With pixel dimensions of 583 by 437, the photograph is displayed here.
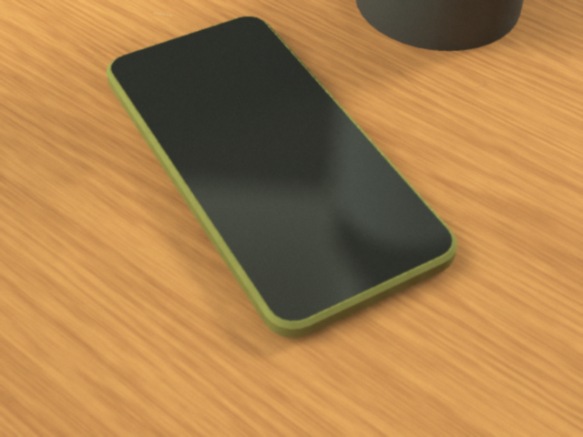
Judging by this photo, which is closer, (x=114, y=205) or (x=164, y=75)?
(x=114, y=205)

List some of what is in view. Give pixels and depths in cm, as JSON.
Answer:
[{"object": "phone", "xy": [280, 175], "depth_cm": 32.8}]

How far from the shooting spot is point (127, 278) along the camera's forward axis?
306 millimetres

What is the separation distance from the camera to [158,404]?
0.903ft

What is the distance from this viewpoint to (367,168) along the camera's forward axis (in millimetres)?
331

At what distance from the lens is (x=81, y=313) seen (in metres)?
0.297

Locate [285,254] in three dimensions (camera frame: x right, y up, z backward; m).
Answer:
(-0.002, -0.012, -0.304)

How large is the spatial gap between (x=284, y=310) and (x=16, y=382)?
0.283 ft

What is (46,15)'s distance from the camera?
401mm

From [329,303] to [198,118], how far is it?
0.325 feet

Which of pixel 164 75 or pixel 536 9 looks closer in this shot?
pixel 164 75

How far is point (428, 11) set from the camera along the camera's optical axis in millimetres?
375

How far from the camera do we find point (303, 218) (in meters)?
0.314

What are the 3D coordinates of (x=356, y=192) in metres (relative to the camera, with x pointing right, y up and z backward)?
(0.023, 0.009, -0.323)

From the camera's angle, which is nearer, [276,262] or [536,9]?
[276,262]

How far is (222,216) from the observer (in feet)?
1.032

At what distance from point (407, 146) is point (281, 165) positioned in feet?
0.175

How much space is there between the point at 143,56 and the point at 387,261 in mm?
141
